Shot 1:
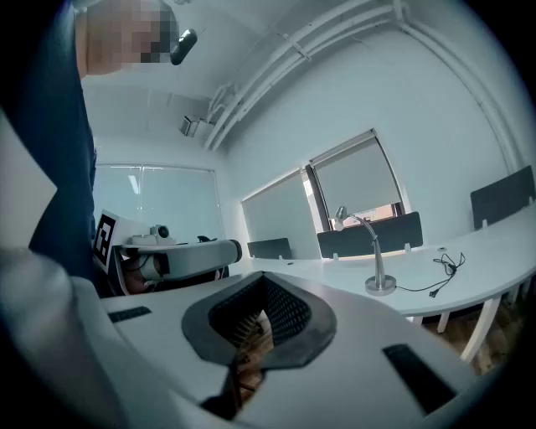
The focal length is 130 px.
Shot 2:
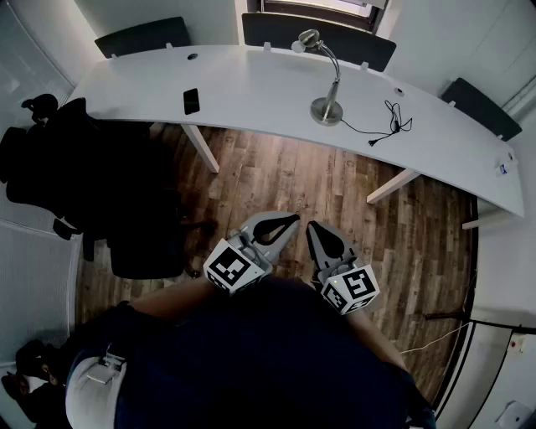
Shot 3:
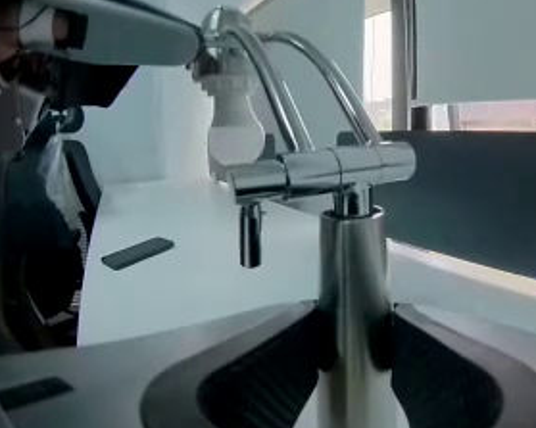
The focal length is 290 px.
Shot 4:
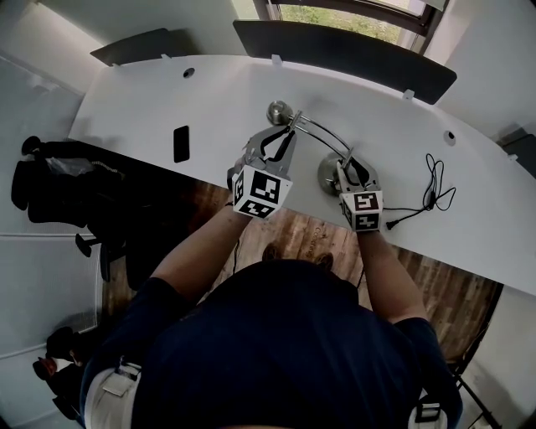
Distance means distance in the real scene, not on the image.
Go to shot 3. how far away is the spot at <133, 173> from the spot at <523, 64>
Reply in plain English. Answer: Somewhere around 6.4 feet.
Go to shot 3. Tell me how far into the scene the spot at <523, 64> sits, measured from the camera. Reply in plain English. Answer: Approximately 1.4 feet.
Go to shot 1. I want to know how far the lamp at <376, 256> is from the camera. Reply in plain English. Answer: Maybe 1.4 feet.
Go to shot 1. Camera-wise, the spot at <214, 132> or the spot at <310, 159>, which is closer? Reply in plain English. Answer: Pretty sure it's the spot at <310, 159>.
